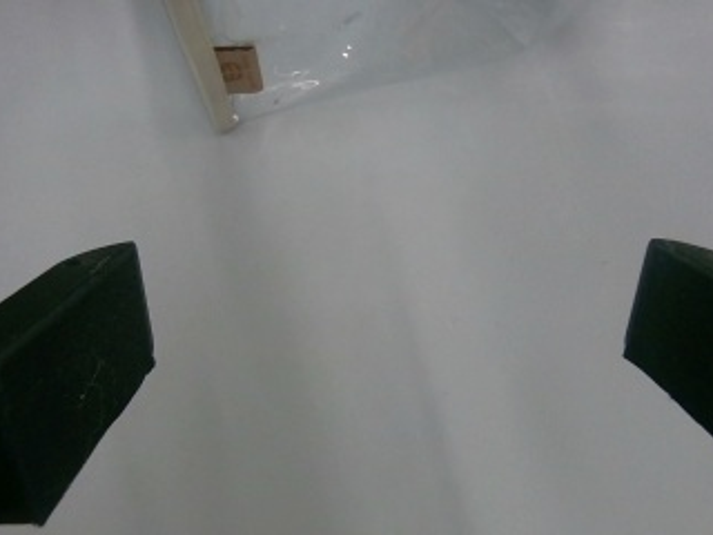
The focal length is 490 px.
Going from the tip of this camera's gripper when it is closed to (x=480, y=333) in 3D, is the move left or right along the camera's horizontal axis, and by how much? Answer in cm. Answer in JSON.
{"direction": "right", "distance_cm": 5.3}

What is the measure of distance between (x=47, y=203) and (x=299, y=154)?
0.14m

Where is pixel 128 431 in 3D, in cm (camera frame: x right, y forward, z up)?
(-11.4, 23.9, -8.2)

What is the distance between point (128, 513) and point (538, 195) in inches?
10.18

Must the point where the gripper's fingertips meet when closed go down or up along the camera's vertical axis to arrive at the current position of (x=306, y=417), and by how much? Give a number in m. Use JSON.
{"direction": "down", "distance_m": 0.067}

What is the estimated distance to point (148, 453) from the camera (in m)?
0.24

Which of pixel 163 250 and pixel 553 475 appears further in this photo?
pixel 163 250

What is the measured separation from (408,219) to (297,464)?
134 mm

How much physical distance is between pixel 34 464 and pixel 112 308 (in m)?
0.03

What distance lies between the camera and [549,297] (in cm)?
24.2

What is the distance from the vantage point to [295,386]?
24.0 cm

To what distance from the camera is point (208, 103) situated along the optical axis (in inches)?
9.36

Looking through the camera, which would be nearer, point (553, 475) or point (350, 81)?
point (553, 475)

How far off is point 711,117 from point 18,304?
0.31 meters

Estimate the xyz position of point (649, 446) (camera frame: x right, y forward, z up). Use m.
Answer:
(0.139, 0.229, -0.085)

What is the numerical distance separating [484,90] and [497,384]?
0.15 meters

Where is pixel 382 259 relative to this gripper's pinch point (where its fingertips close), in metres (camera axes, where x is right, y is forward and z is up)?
(0.005, 0.136, 0.010)

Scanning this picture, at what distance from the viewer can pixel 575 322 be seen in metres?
0.24

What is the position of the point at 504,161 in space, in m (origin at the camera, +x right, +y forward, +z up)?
(0.078, 0.254, 0.056)

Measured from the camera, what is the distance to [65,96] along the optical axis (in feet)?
0.89

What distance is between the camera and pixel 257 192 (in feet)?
0.84

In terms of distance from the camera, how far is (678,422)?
230 mm

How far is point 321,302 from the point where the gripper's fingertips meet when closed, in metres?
0.14

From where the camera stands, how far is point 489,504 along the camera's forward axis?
228mm

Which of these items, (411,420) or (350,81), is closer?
(411,420)
